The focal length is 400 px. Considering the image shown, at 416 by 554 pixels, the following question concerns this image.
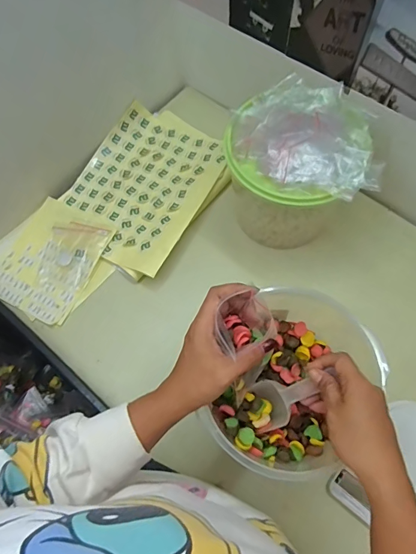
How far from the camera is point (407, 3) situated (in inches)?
18.73

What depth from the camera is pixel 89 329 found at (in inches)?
26.65

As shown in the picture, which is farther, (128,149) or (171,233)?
(128,149)

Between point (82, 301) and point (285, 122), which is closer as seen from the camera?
point (285, 122)

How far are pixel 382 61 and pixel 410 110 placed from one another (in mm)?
80

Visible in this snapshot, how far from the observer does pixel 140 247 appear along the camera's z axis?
2.321 ft

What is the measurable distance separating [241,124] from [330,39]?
17.5 cm

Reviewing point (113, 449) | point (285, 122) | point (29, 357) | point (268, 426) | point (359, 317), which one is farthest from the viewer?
point (29, 357)

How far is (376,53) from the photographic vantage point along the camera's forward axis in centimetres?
54.5

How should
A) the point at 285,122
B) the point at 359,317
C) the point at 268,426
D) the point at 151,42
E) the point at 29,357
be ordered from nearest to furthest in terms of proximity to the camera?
the point at 268,426 → the point at 285,122 → the point at 359,317 → the point at 151,42 → the point at 29,357

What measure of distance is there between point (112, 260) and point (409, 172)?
53.8cm

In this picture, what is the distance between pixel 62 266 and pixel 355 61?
577 millimetres

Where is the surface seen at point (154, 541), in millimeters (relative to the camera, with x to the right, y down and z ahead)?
(-32, 156, 233)

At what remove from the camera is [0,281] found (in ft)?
2.331

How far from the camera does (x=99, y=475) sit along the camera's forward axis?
1.237 feet

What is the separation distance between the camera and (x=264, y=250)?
72.2 centimetres

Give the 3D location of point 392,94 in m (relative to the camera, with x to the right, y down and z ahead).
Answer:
(0.268, -0.264, 0.573)

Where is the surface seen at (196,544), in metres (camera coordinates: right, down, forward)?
(-0.007, 0.165, 0.244)

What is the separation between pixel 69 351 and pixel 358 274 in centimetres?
51.2

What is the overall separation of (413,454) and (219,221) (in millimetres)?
475

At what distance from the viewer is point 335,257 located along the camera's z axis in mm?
703

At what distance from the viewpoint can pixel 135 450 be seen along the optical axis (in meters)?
0.387
